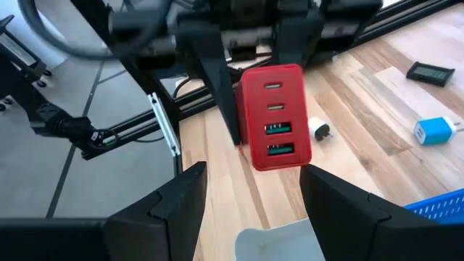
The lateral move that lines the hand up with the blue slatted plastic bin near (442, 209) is 25.1 cm to the right.
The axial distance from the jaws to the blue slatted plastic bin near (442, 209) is 14.2 cm.
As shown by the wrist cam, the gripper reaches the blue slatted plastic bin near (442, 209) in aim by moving down.
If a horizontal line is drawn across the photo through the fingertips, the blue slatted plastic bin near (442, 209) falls below it.
